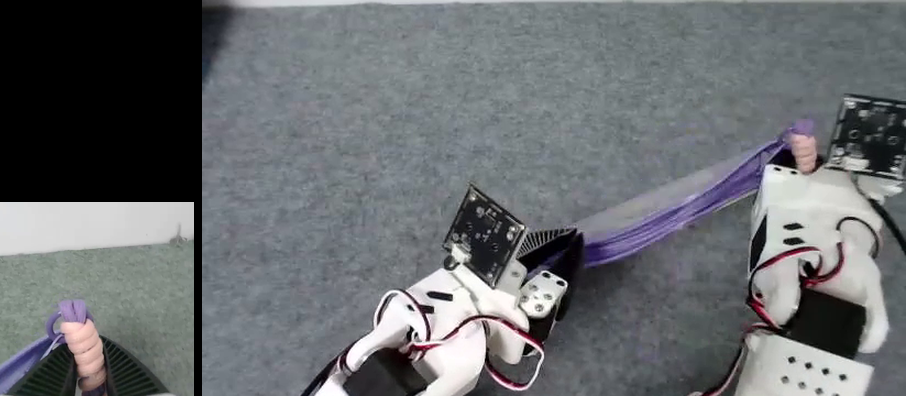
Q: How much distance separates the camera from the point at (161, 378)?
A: Approx. 27.9 centimetres.
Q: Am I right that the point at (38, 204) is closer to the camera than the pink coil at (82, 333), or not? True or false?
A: False.
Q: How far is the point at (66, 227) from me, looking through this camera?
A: Approx. 42.1 centimetres.
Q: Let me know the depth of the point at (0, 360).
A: Approx. 28.2 centimetres.
